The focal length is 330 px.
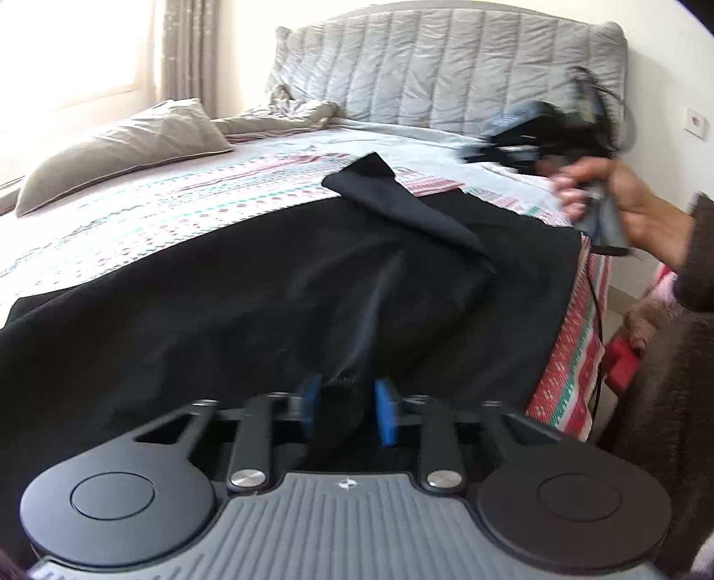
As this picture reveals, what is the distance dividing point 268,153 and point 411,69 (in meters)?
0.72

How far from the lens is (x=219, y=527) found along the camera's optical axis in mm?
43

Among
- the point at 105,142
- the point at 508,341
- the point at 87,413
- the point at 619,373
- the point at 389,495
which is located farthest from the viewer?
the point at 105,142

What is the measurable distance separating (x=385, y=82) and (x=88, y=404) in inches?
54.17

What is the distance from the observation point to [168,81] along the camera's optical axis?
5.542ft

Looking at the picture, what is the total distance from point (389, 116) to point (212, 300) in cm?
120.4

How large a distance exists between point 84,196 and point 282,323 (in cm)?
66.1

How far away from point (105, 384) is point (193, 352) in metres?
0.06

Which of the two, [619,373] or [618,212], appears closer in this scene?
[618,212]

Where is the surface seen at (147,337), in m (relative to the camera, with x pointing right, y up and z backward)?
(-0.124, -0.022, -0.173)

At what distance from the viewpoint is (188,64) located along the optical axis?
1747 mm

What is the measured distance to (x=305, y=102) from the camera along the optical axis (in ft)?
4.37

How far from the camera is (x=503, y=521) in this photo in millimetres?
44

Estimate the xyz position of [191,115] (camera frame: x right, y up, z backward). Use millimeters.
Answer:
(-473, 547, -786)

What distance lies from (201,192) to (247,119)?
0.81 m

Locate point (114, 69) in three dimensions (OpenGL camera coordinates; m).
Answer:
(-1.606, 1.569, -1.374)

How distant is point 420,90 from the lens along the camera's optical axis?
3.382 feet

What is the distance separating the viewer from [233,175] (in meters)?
0.55

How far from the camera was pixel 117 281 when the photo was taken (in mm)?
192

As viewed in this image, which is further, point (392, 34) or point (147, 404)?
point (392, 34)

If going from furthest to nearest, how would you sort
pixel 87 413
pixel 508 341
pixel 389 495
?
pixel 508 341
pixel 87 413
pixel 389 495

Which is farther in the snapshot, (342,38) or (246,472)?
(342,38)

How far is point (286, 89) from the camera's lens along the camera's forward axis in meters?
1.42
